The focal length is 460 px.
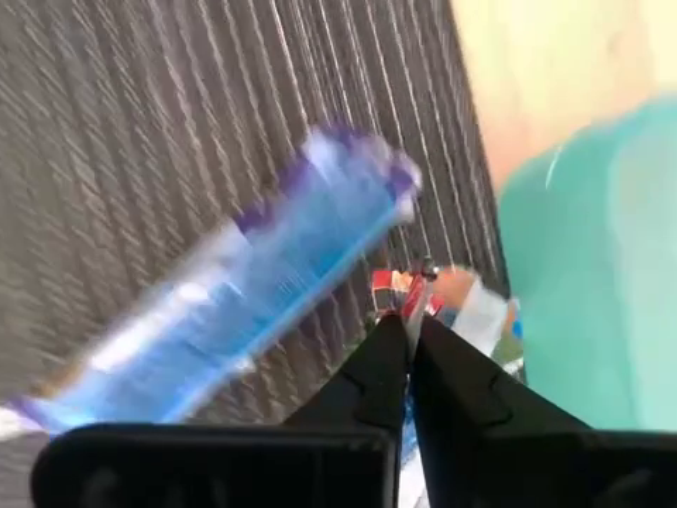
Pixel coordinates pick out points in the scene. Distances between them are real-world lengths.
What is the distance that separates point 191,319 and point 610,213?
0.15 metres

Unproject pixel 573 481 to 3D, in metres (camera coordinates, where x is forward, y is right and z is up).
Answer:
(0.036, 0.019, -0.019)

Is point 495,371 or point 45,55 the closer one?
point 495,371

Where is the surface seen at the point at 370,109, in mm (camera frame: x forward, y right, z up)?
(152, 11, 48)

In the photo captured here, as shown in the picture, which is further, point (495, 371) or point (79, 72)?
point (79, 72)

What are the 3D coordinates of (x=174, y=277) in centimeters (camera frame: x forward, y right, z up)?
(15.0, -5.3, -0.8)

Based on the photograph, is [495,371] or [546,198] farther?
[546,198]

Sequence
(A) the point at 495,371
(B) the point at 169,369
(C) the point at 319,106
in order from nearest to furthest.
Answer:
(A) the point at 495,371, (B) the point at 169,369, (C) the point at 319,106

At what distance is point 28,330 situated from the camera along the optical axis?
0.15 metres

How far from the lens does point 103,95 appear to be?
5.67 inches

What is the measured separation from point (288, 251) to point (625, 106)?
0.13m

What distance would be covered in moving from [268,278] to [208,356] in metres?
0.03

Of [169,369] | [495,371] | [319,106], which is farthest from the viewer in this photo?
[319,106]

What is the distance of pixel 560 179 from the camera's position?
0.524 ft

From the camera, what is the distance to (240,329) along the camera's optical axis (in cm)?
13.0

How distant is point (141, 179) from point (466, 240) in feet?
0.36

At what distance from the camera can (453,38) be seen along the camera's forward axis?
0.504ft

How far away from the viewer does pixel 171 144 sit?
0.482ft

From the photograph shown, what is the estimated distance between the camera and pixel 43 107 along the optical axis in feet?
0.47

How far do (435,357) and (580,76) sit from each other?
5.21 inches

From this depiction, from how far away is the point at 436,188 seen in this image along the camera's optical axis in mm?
156

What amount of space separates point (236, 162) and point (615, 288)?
5.57 inches

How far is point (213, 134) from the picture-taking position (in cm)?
14.8
